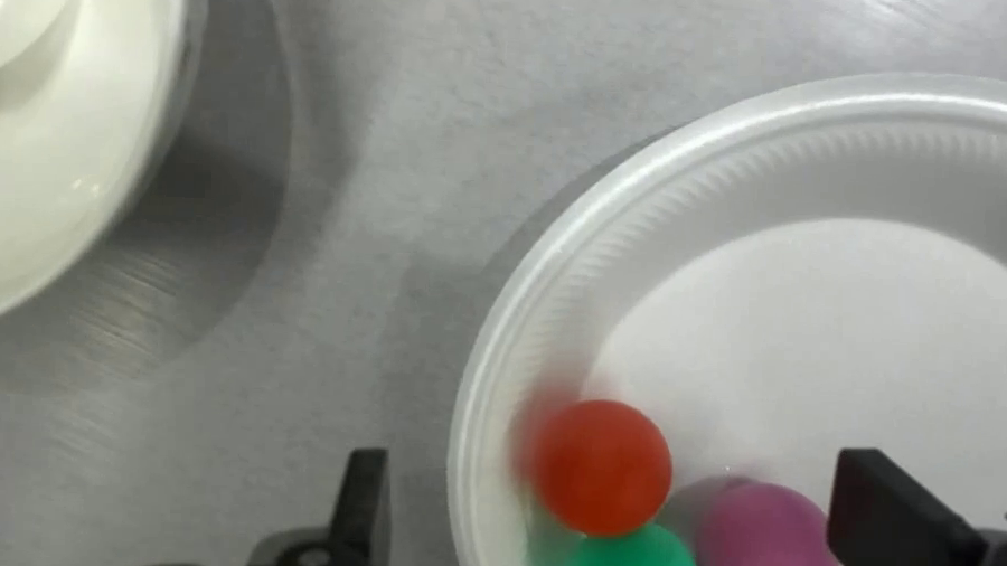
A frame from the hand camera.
Horizontally in the camera view, the space between the red ball at pixel (604, 469) and the purple ball at pixel (769, 550) lies on which side of the red ball at pixel (604, 469), right or left?
=> right
Printed on a clear overhead transparency and flipped over, which side of the red ball at pixel (604, 469) would the purple ball at pixel (769, 550) show up on, right or left?
=> left
